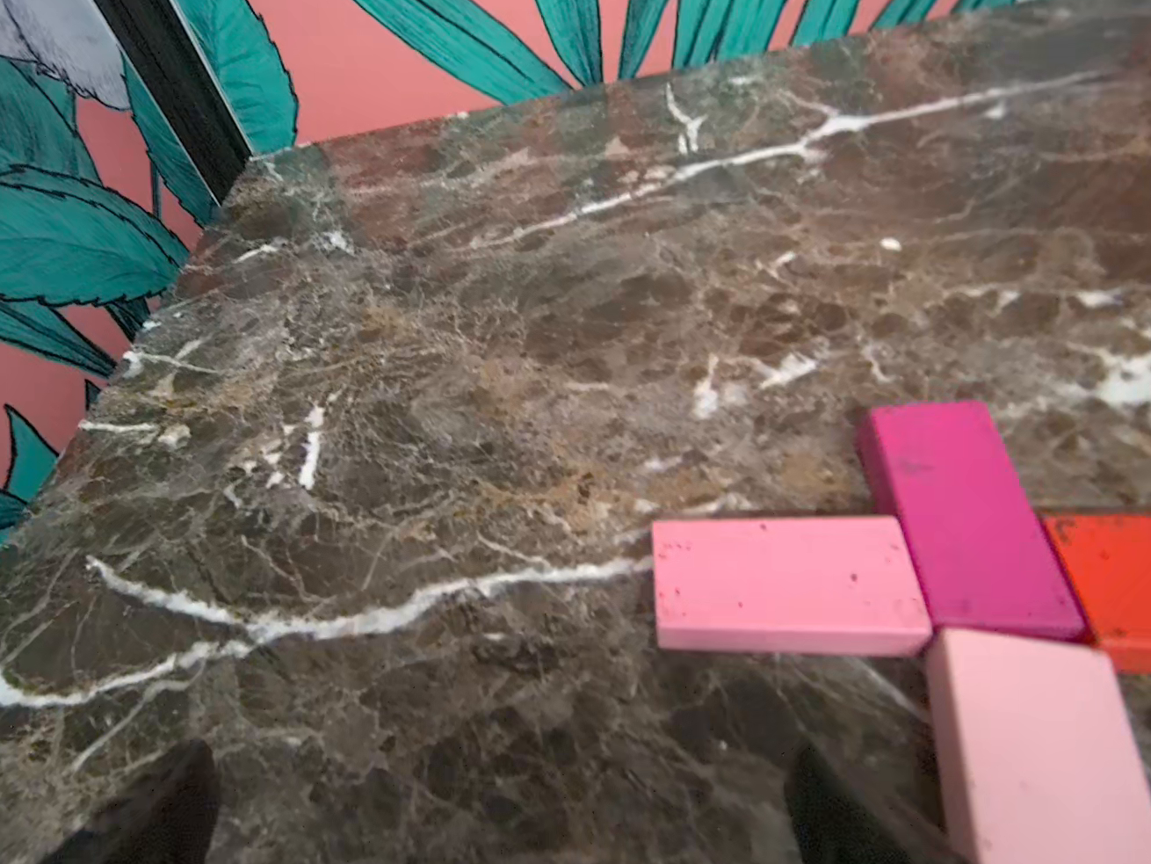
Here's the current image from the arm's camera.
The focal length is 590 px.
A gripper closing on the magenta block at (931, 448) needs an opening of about 33mm.
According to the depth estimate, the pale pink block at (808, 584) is 146mm from the camera.
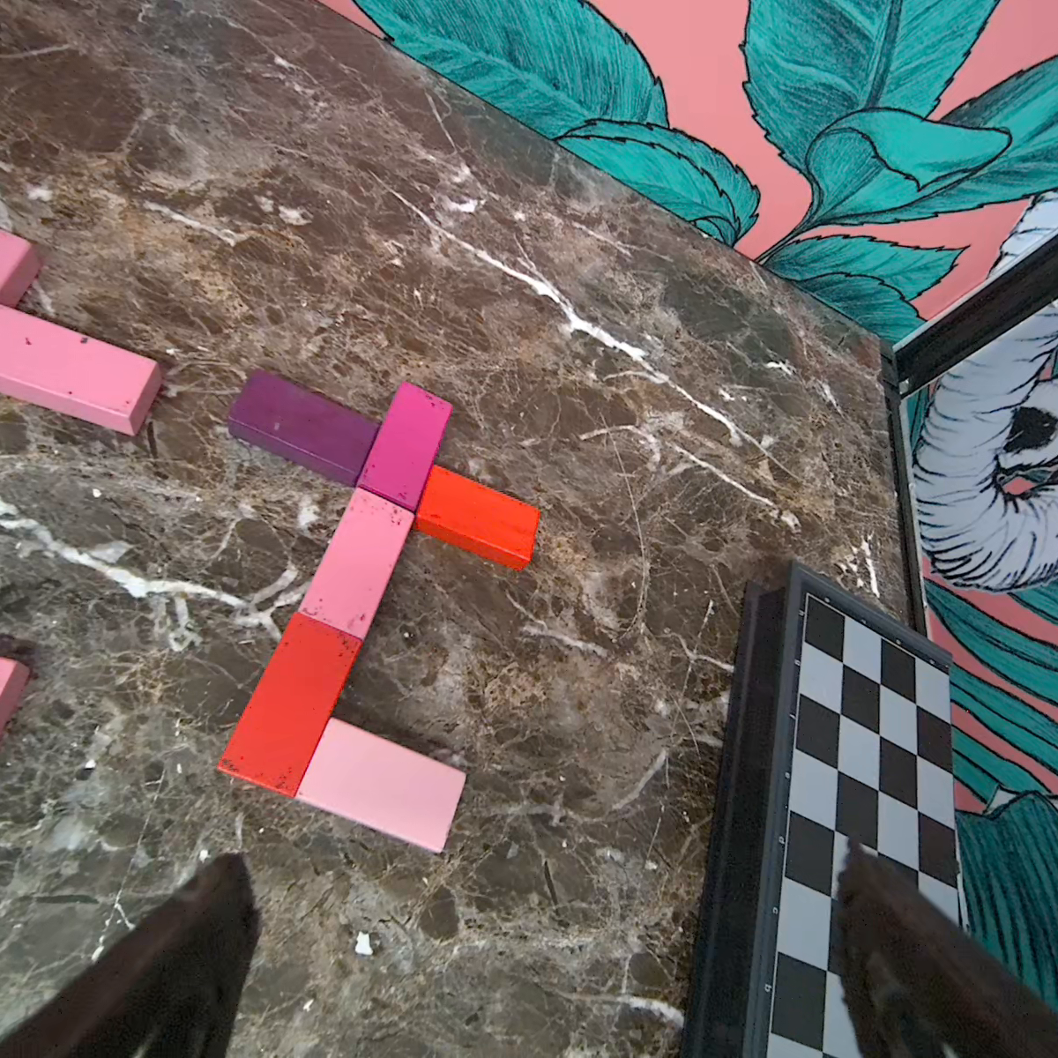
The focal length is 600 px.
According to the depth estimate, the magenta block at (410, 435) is 293mm from the camera.
